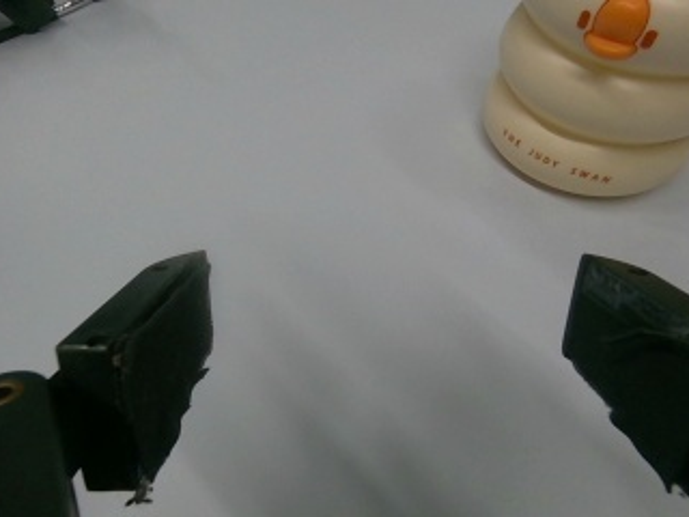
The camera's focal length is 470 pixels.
* **Euclidean the cream ringed holder located at (619, 106)–the surface at (330, 434):** 16.6 cm
* **the surface at (657, 95) depth from viewpoint:** 17.7 cm
* **the surface at (330, 434) distance to camera:** 16.2 cm
* **dist the surface at (3, 283) to the surface at (186, 371):** 16.5 cm
* **sensor-to-cream ringed holder located at (619, 106) distance:** 18.3 cm
